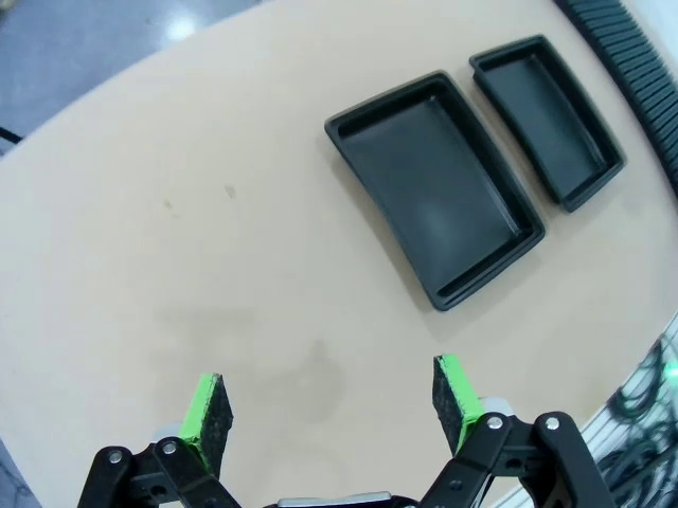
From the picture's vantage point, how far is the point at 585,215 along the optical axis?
0.363 m

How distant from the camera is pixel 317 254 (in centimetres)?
32.3

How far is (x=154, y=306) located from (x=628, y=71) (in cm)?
66.6

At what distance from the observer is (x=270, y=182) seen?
326mm

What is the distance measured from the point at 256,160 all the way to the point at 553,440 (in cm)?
30.9

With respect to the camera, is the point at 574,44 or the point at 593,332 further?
the point at 574,44

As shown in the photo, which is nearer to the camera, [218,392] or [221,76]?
[218,392]

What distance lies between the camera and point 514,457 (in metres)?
0.088

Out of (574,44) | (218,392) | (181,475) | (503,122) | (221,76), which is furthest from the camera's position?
(574,44)

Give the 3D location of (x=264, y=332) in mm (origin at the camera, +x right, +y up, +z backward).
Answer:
(-61, -61, -310)

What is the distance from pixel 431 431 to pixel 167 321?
252 mm

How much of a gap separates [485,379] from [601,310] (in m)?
0.166

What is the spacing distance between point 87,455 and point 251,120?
1.166 feet

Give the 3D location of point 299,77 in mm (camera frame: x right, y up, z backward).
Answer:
(-37, 177, -343)

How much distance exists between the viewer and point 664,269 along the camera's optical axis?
37.4 cm

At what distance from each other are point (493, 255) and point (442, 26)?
10.50 inches

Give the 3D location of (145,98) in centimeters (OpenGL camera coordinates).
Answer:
(-19.0, 15.9, -32.3)

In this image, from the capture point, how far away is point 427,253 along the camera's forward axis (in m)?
0.332

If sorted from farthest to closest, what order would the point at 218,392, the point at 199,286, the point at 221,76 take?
the point at 221,76
the point at 199,286
the point at 218,392

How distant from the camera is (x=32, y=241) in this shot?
0.956ft

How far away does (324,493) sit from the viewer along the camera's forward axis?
0.297m

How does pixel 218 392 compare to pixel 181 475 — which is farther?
pixel 218 392

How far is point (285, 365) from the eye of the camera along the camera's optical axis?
308mm
